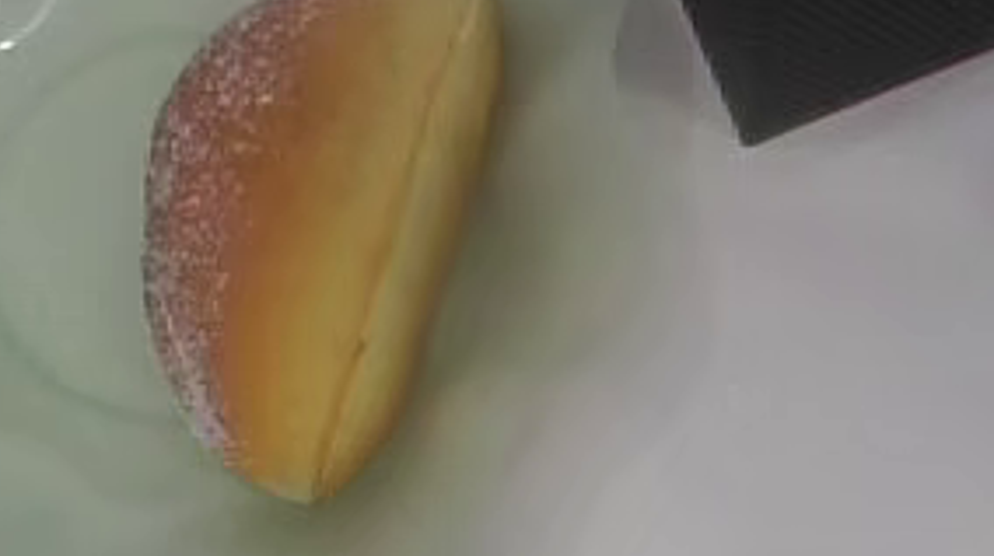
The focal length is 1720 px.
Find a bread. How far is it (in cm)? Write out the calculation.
Pixel: (320, 134)
Edge pixels: (149, 167), (456, 251)
Apparent span = √((456 − 149)² + (251 − 167)²) = 318 px
Real span ≈ 6.2 cm
Depth = focal length × real span ÷ apparent span = 1720 × 6.2 ÷ 318 = 33.5 cm
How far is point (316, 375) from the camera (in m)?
0.326
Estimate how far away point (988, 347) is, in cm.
37.2
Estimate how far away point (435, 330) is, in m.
0.357
